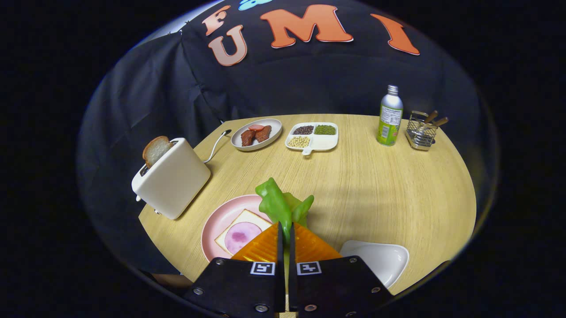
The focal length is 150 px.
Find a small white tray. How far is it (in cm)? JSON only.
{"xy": [323, 142], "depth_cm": 40.1}
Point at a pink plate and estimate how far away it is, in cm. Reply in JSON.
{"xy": [227, 212], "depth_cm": 27.3}
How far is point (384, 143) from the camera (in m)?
0.34
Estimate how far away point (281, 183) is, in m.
0.34
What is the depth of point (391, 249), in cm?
14.7
